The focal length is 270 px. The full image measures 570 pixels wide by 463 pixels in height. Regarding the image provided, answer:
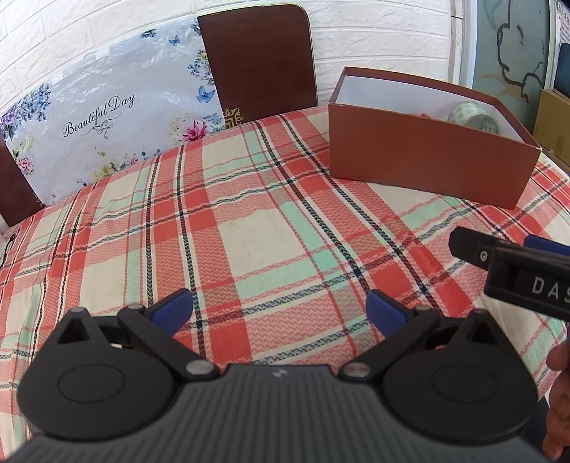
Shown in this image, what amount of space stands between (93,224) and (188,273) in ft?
0.69

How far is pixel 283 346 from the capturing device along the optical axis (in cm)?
19.4

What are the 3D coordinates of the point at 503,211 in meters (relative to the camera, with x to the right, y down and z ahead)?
(0.293, -0.023, 0.253)

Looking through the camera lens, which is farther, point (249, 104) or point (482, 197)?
point (249, 104)

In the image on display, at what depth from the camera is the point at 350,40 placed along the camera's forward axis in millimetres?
453

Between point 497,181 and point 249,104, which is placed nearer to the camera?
point 497,181

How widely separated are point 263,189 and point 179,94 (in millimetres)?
262

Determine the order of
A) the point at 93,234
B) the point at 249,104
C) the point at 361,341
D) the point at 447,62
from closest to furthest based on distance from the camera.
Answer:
1. the point at 361,341
2. the point at 93,234
3. the point at 249,104
4. the point at 447,62

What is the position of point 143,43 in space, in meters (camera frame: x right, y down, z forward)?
(-0.231, -0.318, 0.328)

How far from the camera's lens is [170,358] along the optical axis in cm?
6.0

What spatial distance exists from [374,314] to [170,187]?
1.084 ft

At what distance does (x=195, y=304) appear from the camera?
0.23 metres

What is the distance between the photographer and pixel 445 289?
0.656 ft

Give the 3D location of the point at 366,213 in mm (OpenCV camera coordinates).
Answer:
(98, -18, 282)

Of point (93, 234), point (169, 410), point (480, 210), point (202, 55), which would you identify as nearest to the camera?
point (169, 410)

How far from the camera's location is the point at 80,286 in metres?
0.26

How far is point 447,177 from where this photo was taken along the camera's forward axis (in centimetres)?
26.6

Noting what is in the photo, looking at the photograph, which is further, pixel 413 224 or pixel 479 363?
pixel 413 224

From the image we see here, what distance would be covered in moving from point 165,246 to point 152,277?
0.137 feet

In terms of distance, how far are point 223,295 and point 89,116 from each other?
0.42 meters

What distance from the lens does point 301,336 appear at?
7.80 inches

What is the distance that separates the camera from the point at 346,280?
22.9 centimetres

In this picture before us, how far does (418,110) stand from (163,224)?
1.397 feet
